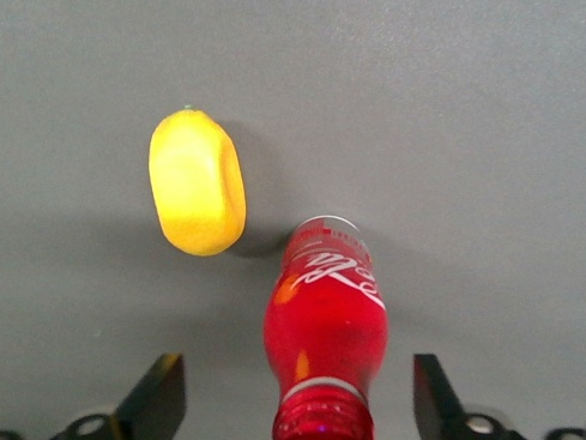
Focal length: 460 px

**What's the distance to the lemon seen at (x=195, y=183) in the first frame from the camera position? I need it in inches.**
9.3 inches

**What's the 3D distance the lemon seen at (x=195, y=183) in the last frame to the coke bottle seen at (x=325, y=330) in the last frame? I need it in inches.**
4.8 inches

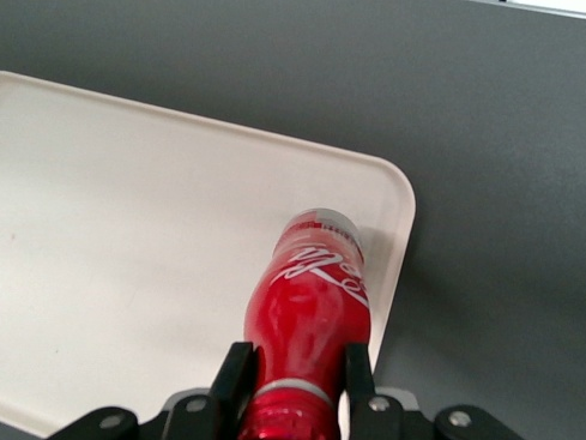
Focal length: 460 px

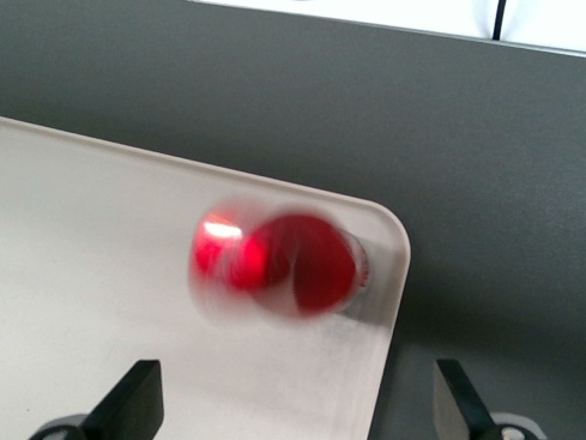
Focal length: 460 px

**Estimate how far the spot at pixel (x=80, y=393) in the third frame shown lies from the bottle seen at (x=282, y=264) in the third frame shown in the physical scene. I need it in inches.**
8.9 inches

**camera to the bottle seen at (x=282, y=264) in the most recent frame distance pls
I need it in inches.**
8.0 inches

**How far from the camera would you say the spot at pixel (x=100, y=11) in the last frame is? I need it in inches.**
14.7 inches

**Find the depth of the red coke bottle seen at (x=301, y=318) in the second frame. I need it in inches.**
5.7 inches

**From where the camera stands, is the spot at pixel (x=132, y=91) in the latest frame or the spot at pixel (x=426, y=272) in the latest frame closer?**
the spot at pixel (x=426, y=272) in the latest frame

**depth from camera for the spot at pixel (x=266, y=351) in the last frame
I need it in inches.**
12.4 inches

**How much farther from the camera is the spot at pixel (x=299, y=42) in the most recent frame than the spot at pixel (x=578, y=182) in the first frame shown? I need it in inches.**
2.5 inches

